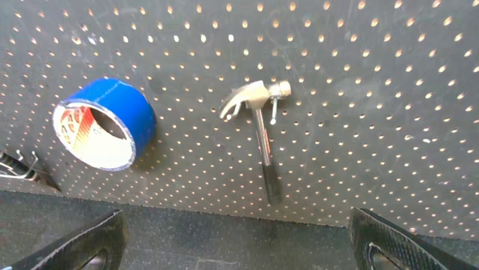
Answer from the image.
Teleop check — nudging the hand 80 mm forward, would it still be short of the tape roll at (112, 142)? yep
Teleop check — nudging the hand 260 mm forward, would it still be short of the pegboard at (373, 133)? nope
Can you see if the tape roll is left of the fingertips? yep
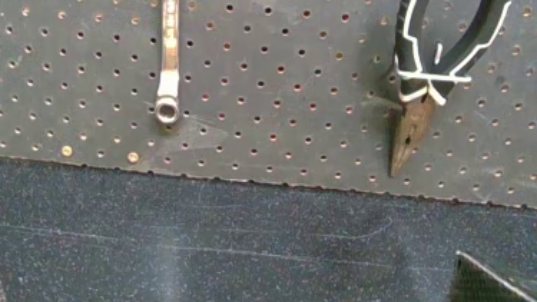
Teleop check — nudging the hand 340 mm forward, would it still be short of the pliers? nope
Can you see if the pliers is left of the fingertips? nope
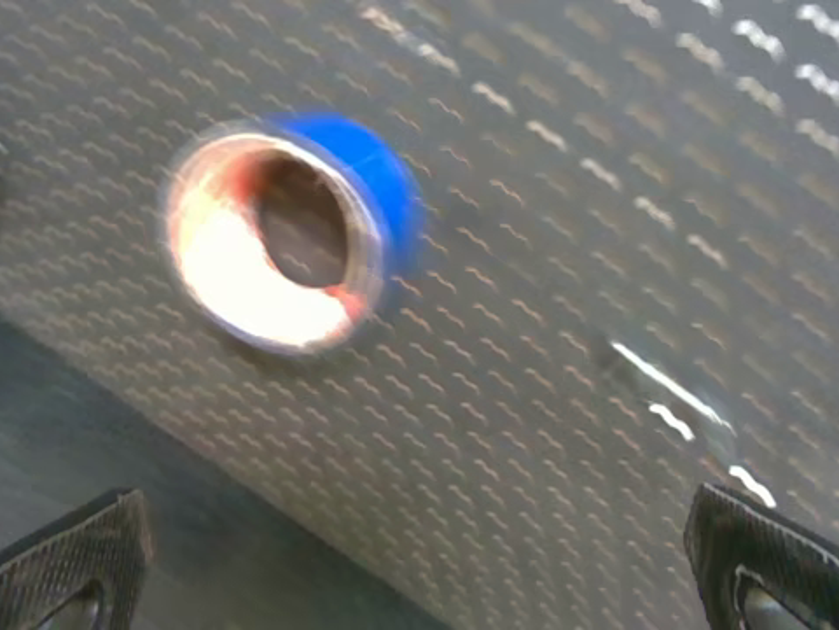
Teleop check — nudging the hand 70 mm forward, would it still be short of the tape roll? yep
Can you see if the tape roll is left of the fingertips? yep
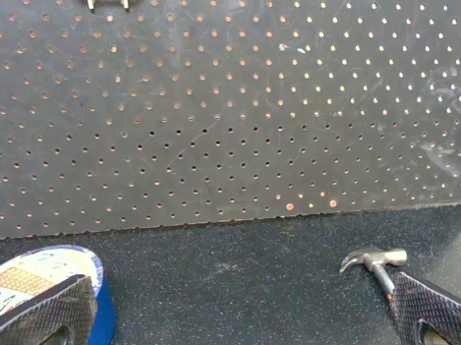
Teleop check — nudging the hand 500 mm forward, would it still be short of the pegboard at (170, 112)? nope
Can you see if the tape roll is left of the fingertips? yep
